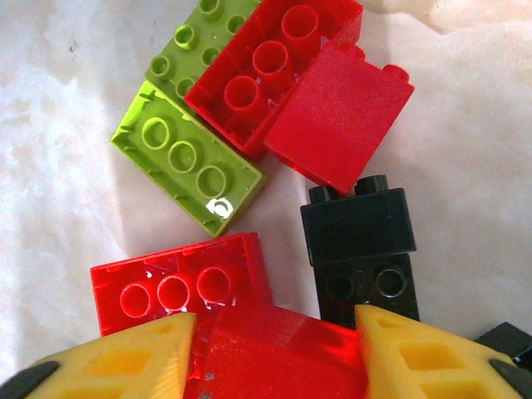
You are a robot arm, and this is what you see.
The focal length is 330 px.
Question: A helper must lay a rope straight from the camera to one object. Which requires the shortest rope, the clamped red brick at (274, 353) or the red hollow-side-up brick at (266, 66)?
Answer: The clamped red brick.

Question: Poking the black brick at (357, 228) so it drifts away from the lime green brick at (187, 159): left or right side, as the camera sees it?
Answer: Left.

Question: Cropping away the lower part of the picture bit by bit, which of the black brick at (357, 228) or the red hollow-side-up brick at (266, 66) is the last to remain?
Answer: The red hollow-side-up brick.

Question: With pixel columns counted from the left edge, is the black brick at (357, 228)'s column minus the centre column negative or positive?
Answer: Positive.

